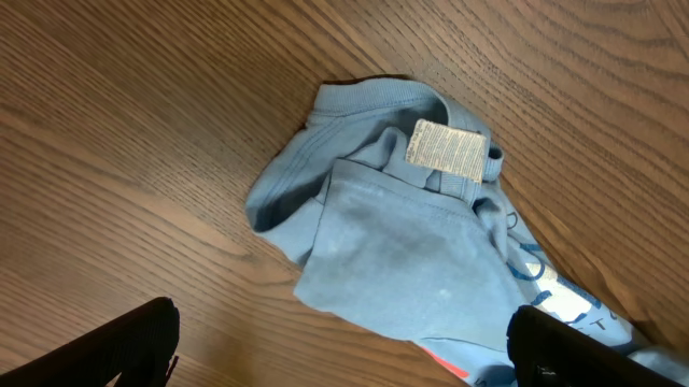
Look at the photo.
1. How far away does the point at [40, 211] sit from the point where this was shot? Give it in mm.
Approximately 234 mm.
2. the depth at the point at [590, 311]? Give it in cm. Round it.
Approximately 27 cm.
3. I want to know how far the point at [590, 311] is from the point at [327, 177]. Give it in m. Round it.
Approximately 0.24 m.
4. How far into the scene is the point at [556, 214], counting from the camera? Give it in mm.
Approximately 257 mm.
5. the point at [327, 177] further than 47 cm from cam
No.
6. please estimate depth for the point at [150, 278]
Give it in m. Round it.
Approximately 0.26 m.
